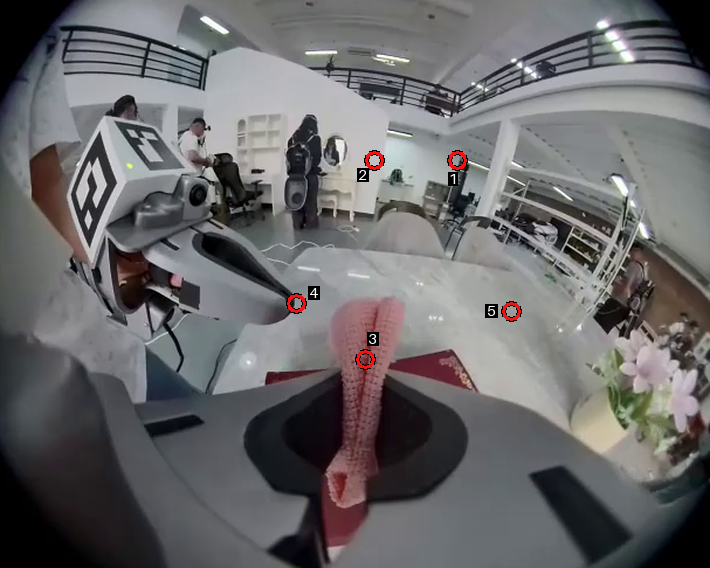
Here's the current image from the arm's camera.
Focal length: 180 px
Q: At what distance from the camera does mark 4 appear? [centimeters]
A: about 30.9 centimeters
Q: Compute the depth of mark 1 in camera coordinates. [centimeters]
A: about 394.1 centimeters
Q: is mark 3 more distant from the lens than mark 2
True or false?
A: false
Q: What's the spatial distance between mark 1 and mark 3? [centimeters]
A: about 599.3 centimeters
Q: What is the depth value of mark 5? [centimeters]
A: about 35.5 centimeters
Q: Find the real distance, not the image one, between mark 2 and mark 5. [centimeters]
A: about 353.7 centimeters
